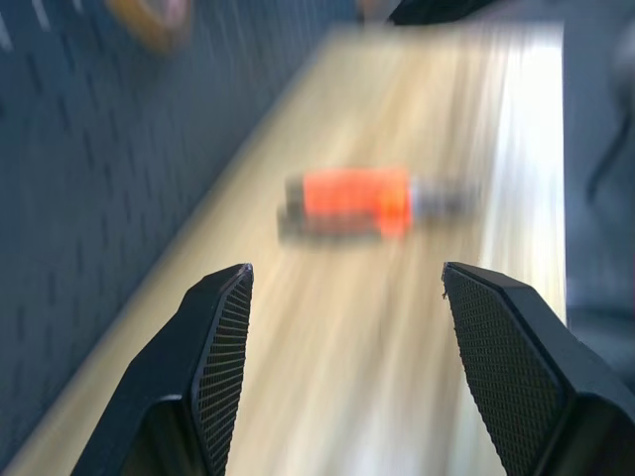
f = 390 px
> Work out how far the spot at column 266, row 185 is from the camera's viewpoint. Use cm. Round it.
about 34 centimetres
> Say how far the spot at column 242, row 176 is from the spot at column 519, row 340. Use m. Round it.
about 0.32 metres
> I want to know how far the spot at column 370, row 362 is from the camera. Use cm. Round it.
about 24 centimetres
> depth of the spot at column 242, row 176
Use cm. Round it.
about 36 centimetres
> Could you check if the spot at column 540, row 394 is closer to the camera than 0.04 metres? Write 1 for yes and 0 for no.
0
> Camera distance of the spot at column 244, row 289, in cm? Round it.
about 10 centimetres
